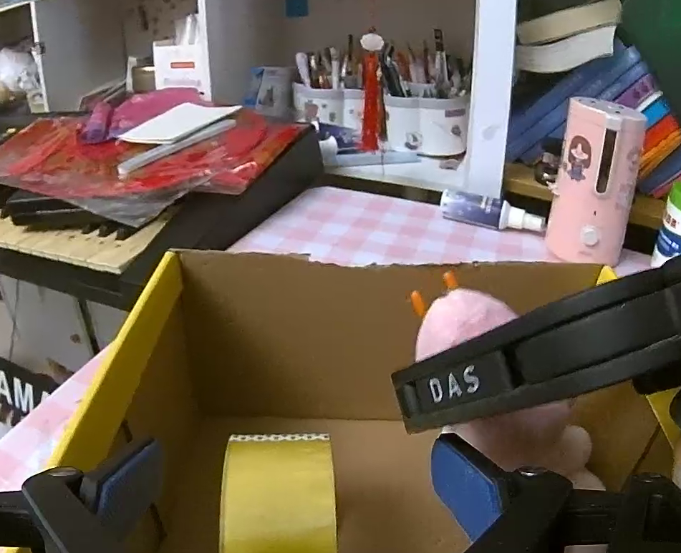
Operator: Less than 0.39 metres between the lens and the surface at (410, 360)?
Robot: Yes.
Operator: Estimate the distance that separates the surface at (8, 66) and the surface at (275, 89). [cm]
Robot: 67.9 centimetres.
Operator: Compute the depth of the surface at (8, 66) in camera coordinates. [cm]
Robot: 97.6 centimetres.
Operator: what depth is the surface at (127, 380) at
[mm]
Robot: 205 millimetres.
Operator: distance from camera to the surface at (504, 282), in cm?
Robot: 27.3 centimetres.
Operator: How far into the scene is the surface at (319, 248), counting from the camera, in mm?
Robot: 538 millimetres.
